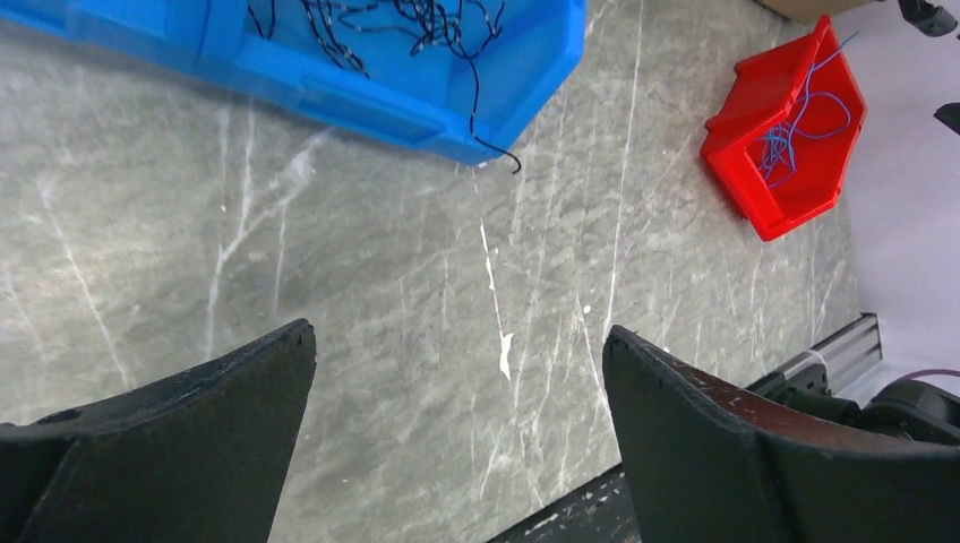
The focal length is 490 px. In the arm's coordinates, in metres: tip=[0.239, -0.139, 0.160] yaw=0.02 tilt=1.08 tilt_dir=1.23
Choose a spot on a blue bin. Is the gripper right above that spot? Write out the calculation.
Blue bin: pixel (408, 106)
Going straight down, the gripper lands at: (320, 322)
Error right in the picture ≈ 0.021 m
Error up in the picture ≈ 0.109 m
Picture right, in the arm's axes = (cos(yaw), sin(yaw)) = (cos(0.02), sin(0.02)) = (1.000, 0.020)
Picture up, in the arm's axes = (-sin(yaw), cos(yaw)) = (-0.020, 1.000)
Move = error right × picture right + error up × picture up = 0.021 × (1.000, 0.020) + 0.109 × (-0.020, 1.000) = (0.019, 0.109) m
Goal = tip + move = (0.239, -0.139) + (0.019, 0.109) = (0.258, -0.030) m
Distance to move = √(0.019² + 0.109²) = 0.111 m
Lined up (within 0.02 m)? 0.111 ≥ 0.02, so no
